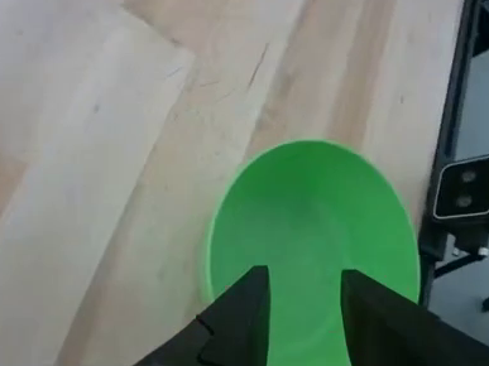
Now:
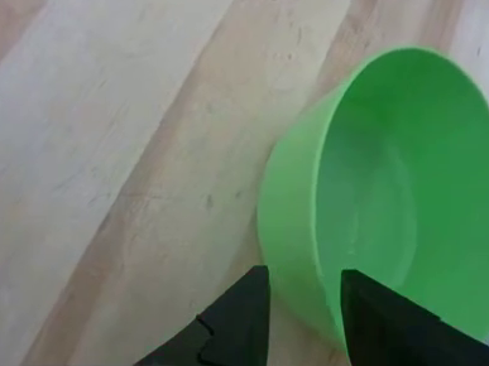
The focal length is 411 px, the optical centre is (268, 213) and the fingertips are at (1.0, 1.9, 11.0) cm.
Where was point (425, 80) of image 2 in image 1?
[315, 156]
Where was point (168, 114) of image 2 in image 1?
[123, 216]
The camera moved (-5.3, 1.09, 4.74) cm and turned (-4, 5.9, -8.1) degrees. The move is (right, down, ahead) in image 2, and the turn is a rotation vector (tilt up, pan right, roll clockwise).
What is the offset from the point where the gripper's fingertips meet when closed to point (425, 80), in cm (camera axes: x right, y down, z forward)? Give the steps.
In image 1: (315, 156)
Lens distortion: small
With the camera's turn undone = (315, 156) rotated by (4, -5.9, 8.1) degrees = (283, 131)
Disparity in x = 283 - 425 = -142 px
Pixels from centre = 283 - 268 = 15 px
Depth = (focal length × move right - pixels from centre × move ahead) / disparity = (411 × (-5.3) - 15 × 4.74) / (-142) = (-2178.3 - 71.1) / (-142) = -2249.4 / (-142) = 15.8 cm
Right of the camera = (x - centre x) × depth / focal length = (425 - 268) × 15.8 / 411 = 6.0 cm
Down from the camera = (y - centre y) × depth / focal length = (80 - 213) × 15.8 / 411 = -5.1 cm
From the fingertips = (right, down, depth) - fingertips = (6.0, -5.1, 15.8) - (1.0, 1.9, 11.0) = (5.0, -7.0, 4.8) cm
Is that point where the fingertips would close? no
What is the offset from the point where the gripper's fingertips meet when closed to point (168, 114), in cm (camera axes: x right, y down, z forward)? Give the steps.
In image 1: (123, 216)
Lens distortion: small
With the camera's turn undone = (123, 216) rotated by (4, -5.9, 8.1) degrees = (76, 162)
Disparity in x = 76 - 168 = -92 px
Pixels from centre = 76 - 268 = -192 px
Depth = (focal length × move right - pixels from centre × move ahead) / disparity = (411 × (-5.3) - (-192) × 4.74) / (-92) = (-2178.3 - (-910.08)) / (-92) = -1268.22 / (-92) = 13.8 cm
Right of the camera = (x - centre x) × depth / focal length = (168 - 268) × 13.8 / 411 = -3.4 cm
Down from the camera = (y - centre y) × depth / focal length = (114 - 213) × 13.8 / 411 = -3.3 cm
From the fingertips = (right, down, depth) - fingertips = (-3.4, -3.3, 13.8) - (1.0, 1.9, 11.0) = (-4.4, -5.2, 2.8) cm
Is that point where the fingertips would close? no
